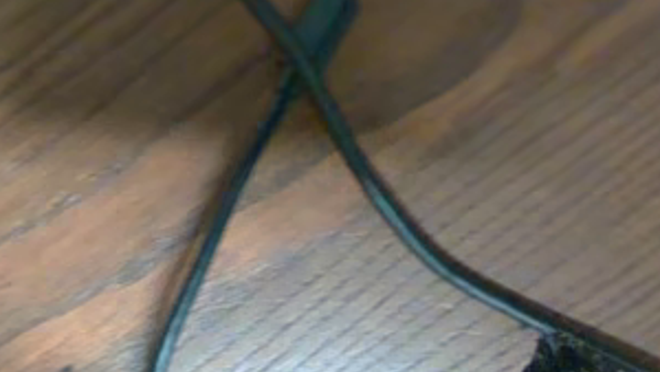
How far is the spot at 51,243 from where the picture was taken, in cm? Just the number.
18.6
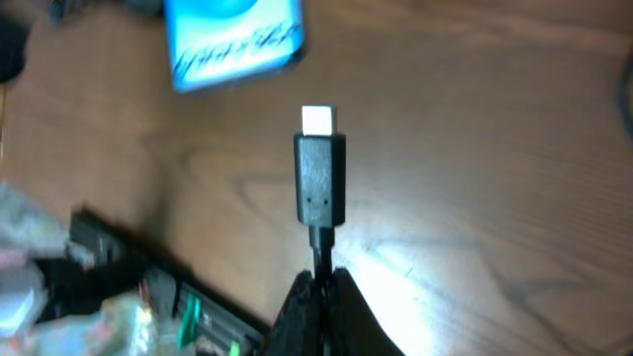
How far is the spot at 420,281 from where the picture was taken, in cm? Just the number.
32.8
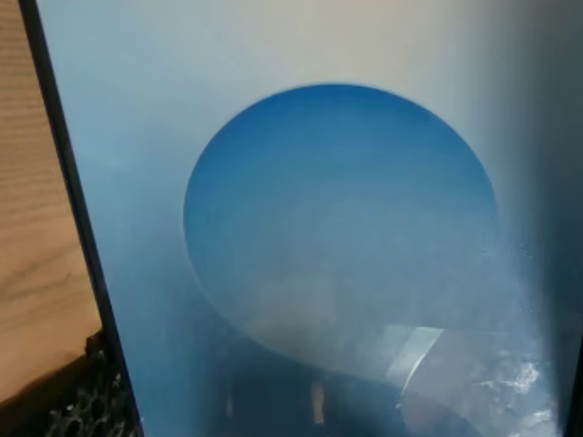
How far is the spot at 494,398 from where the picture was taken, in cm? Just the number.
8.6
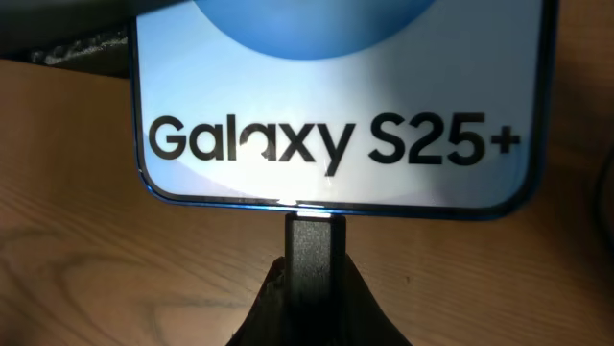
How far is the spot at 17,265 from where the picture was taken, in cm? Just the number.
32.9
